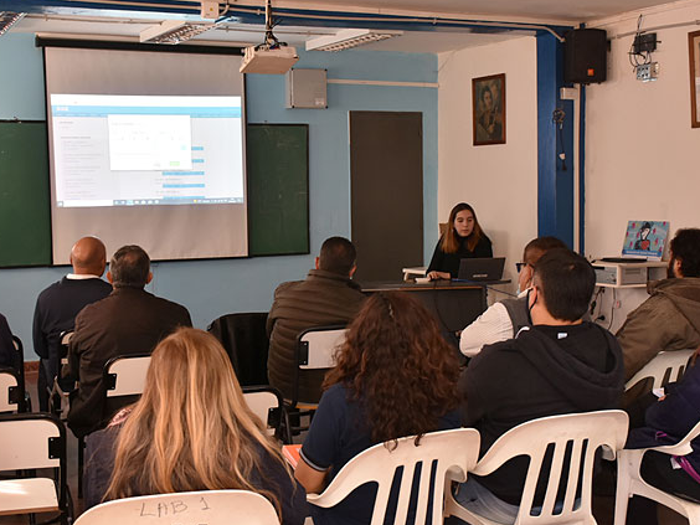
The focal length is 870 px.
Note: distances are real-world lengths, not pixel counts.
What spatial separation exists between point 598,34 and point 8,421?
17.7ft

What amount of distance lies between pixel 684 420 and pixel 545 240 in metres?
1.42

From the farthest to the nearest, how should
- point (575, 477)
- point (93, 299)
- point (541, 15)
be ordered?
point (541, 15), point (93, 299), point (575, 477)

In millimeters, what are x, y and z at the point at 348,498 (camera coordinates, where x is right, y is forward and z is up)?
(-5, 2387, -647)

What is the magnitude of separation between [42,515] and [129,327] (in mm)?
1028

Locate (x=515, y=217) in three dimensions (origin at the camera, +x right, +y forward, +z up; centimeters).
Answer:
(141, 747, 38)

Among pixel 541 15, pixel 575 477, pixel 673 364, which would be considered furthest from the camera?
pixel 541 15

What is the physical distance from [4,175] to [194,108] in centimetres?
164

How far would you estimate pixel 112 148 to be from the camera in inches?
279

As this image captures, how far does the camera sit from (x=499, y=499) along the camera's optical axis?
8.94 feet

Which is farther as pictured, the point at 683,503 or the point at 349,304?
the point at 349,304

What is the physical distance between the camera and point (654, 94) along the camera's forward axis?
630 centimetres

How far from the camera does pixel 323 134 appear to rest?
7.96 metres

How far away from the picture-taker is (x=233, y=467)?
1910 millimetres

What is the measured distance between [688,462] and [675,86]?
385 centimetres

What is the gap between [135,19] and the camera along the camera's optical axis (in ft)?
20.8

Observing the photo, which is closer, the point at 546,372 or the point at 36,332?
the point at 546,372

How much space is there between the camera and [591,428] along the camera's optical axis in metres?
2.53

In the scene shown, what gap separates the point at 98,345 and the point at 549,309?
2011mm

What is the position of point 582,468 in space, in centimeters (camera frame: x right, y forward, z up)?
(70, 264, -62)

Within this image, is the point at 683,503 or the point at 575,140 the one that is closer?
the point at 683,503

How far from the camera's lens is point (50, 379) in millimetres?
4674

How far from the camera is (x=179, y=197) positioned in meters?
7.38
